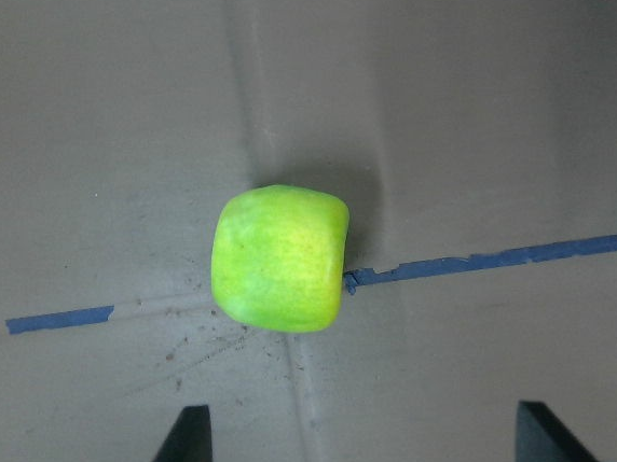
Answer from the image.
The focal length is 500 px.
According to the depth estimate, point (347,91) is 28.9 cm from the camera.
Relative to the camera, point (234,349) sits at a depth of 32.1 cm.
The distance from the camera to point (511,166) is 28.8 cm.
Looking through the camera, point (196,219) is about 30.9 cm away.
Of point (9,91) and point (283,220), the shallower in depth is point (283,220).
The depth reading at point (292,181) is 30.0 cm.
